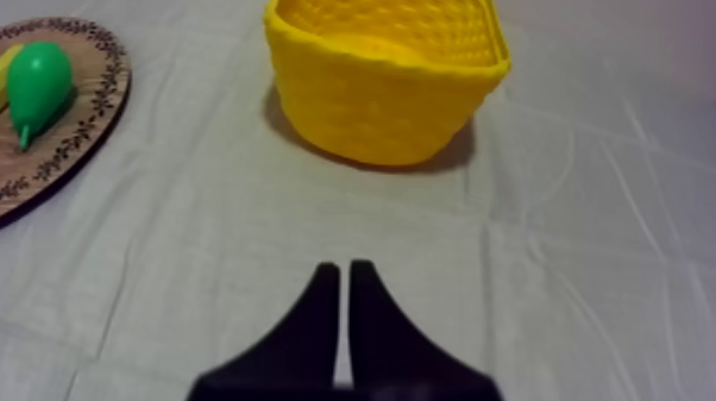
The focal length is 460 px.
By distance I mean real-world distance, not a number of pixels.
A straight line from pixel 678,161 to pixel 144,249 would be 57.9 centimetres long.
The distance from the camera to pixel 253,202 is 32.4 centimetres.
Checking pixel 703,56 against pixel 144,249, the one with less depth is pixel 144,249.
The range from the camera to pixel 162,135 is 34.9 centimetres.
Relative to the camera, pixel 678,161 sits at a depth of 47.4 centimetres.
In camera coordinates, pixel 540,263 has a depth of 33.5 centimetres.
